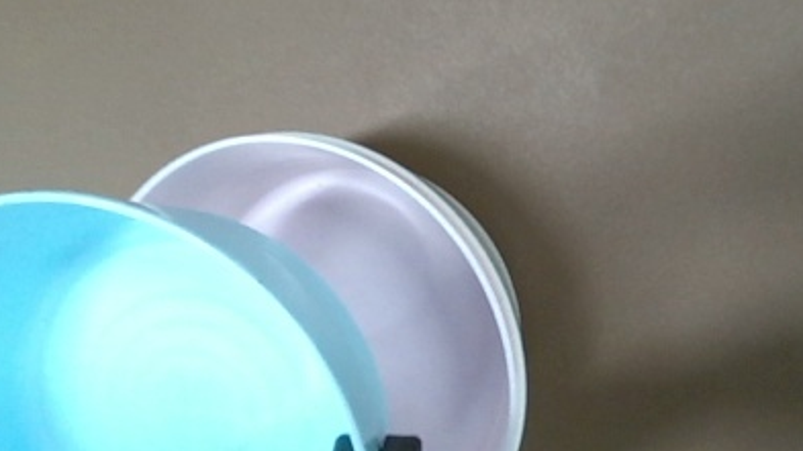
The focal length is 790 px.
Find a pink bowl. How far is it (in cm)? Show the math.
Location: (409, 317)
Endpoints: (238, 137), (520, 438)
Span in the image = sqrt((520 - 238)**2 + (438 - 137)**2) = 412 px
Real span ~ 11.9 cm
Depth = focal length * real span / span in the image = 790 * 11.9 / 412 = 22.8 cm
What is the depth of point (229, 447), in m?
0.190
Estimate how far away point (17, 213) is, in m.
0.160
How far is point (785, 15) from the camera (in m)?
0.201
